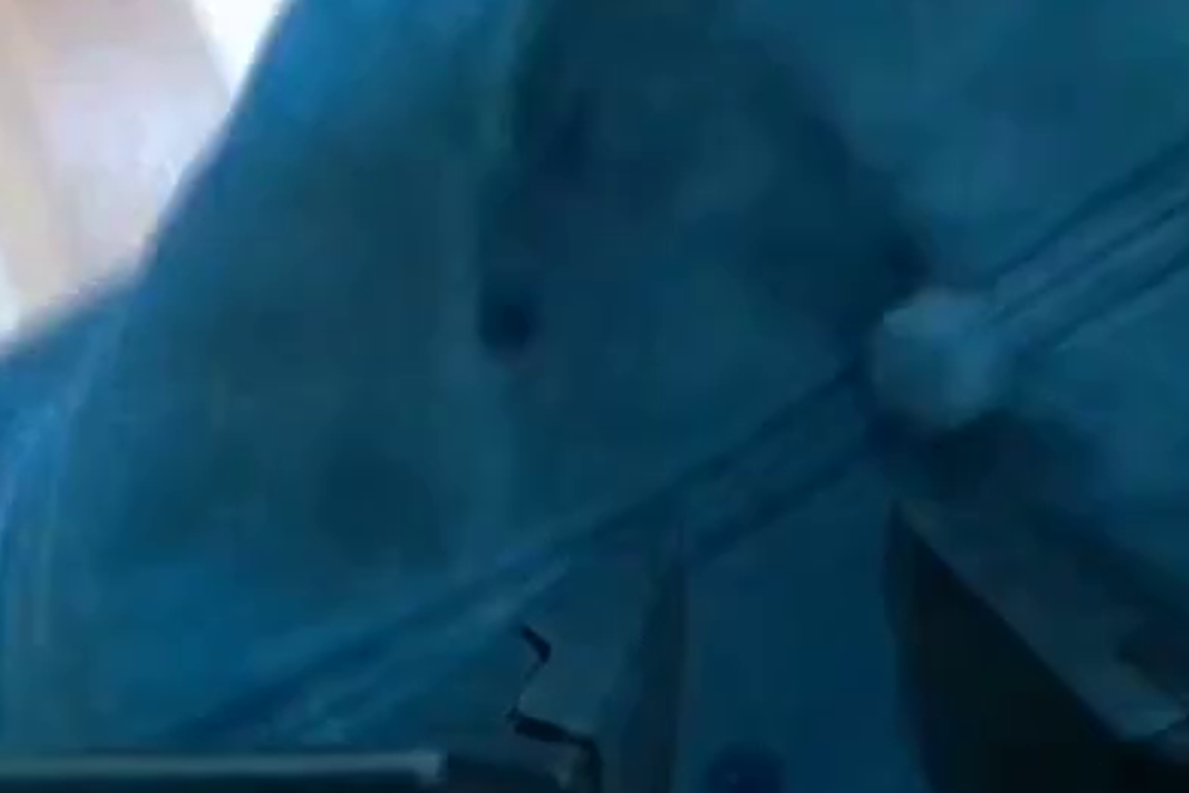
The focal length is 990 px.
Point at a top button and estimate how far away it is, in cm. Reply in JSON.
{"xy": [939, 355], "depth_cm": 11.3}
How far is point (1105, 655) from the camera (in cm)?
6.9
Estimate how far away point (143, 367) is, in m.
0.121
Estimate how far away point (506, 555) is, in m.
0.125
